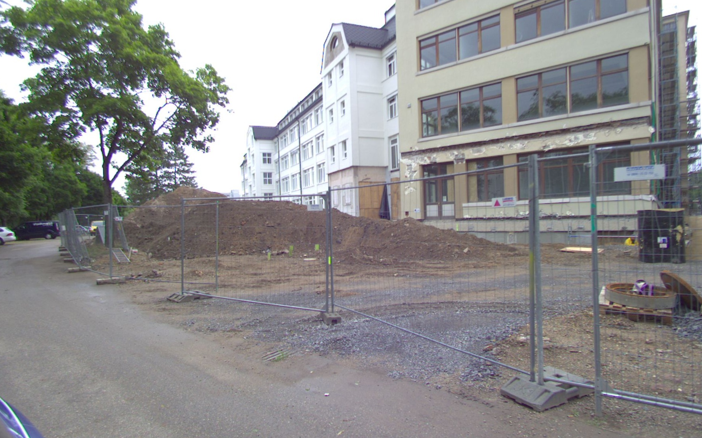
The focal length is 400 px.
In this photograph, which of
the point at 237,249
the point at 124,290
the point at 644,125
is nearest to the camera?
the point at 124,290

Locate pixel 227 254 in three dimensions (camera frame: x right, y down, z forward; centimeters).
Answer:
(-499, 138, 1591)

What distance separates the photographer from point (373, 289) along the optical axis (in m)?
8.89

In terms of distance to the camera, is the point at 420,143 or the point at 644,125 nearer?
the point at 644,125

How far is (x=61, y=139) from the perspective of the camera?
1552cm

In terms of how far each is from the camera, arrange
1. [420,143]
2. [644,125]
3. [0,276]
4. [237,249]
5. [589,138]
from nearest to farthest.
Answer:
[0,276], [237,249], [644,125], [589,138], [420,143]

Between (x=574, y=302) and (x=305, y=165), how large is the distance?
186ft

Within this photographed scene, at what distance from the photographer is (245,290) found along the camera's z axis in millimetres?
9155

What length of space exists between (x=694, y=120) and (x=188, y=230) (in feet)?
251

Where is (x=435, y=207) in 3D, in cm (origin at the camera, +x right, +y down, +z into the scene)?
(541, -71, 2584)

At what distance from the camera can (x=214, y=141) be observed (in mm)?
16520

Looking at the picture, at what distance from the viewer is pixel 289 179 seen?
229ft

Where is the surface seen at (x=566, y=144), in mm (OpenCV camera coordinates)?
(11057, -3685, 21043)

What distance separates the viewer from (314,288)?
371 inches

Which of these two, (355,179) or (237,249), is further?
(355,179)

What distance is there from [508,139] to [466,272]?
14.1 meters

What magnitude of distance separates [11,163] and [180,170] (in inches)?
2023

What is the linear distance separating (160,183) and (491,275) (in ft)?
245

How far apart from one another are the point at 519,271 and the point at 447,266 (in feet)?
6.84

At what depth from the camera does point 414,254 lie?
45.9ft

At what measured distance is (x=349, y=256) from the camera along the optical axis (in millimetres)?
14476

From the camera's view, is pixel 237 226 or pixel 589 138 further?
pixel 589 138

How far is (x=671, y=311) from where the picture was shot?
5.16m
